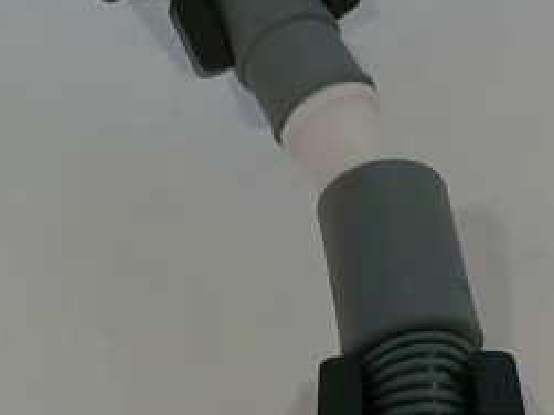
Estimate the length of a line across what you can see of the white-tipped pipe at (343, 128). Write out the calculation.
True size ≈ 2.0 cm
Edge pixels: (290, 154), (378, 112)
Apparent size = √((378 − 290)² + (154 − 112)²) = 98 px
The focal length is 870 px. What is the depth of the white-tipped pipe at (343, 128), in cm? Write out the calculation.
Depth = focal length × true size / apparent size = 870 × 2.0 / 98 = 17.8 cm
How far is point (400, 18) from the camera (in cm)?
30.0
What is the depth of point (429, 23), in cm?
30.0
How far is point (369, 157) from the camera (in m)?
0.180
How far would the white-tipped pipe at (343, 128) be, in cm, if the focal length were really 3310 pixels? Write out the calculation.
Depth = focal length × true size / apparent size = 3310 × 2.0 / 98 = 67.6 cm
